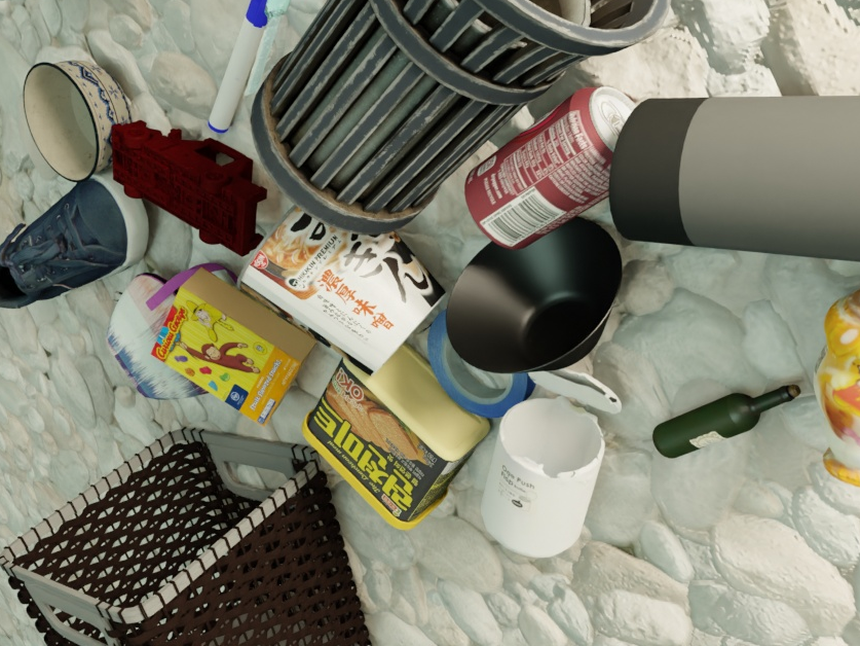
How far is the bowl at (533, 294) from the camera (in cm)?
62.7
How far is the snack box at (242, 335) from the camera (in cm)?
86.5
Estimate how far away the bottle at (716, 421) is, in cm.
59.9
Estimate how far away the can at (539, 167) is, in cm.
59.0
